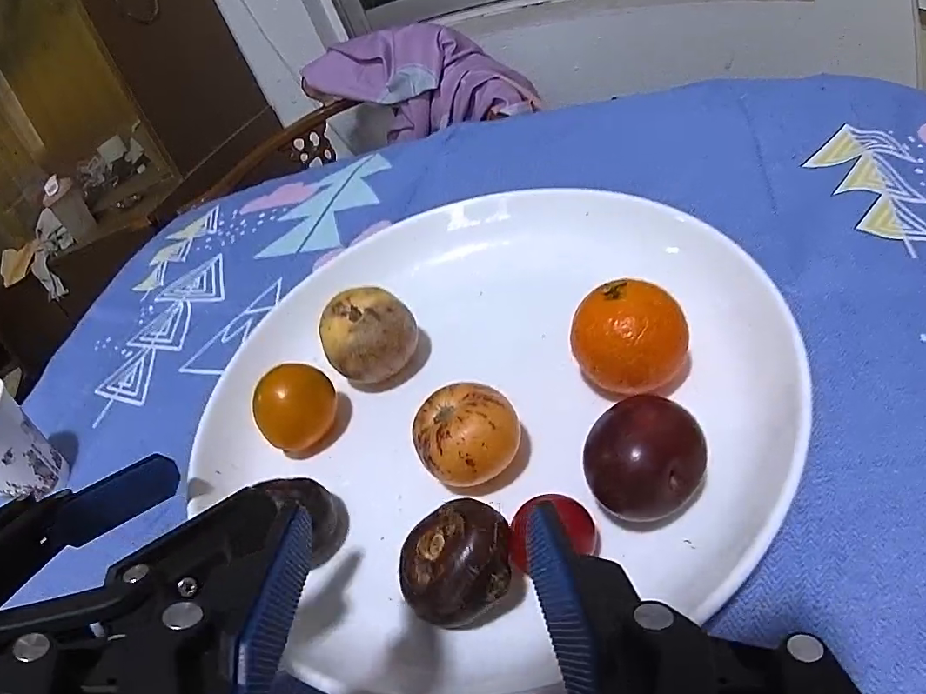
Sweeping your gaze from the left side of the picture, which of the yellow-orange fruit at x=295, y=408 or the plum would you notice earlier?
the yellow-orange fruit
Consider two claims. First: the paper cup is farther from the lens than the plum. Second: the plum is farther from the lens than the paper cup. Which one is correct, the second claim or the first claim?
the first claim
Sorting detections by x ascending, would the plum come before or after an object sitting exactly at the image centre?
after
If every pixel's x is replaced by the image width minus x, which side of the streaked orange fruit at x=466, y=436 does the paper cup land on, left or right?
right
Suppose someone rolled the yellow-orange fruit at x=295, y=408 directly at the paper cup. Would it head toward the right or left of the photo?
left
